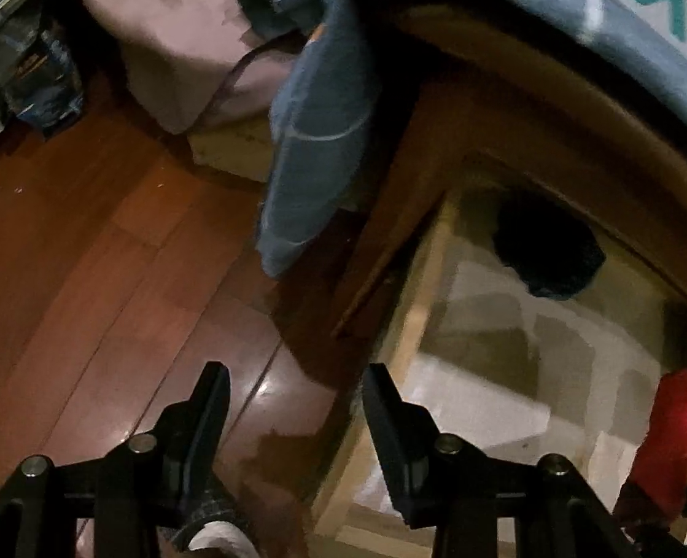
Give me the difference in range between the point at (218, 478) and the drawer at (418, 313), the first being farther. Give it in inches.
9.3 inches
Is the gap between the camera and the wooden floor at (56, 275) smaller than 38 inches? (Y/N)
Y
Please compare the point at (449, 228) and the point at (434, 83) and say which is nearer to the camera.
the point at (434, 83)
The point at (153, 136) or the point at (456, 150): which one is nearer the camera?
the point at (456, 150)
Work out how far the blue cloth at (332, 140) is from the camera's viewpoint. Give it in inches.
5.7 inches
